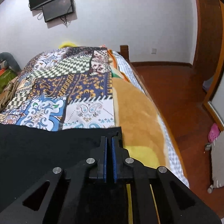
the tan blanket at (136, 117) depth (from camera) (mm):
194
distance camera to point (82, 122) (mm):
176
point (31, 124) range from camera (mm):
180
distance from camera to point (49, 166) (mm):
119
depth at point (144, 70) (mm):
1417
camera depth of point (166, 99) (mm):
993
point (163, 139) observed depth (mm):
183
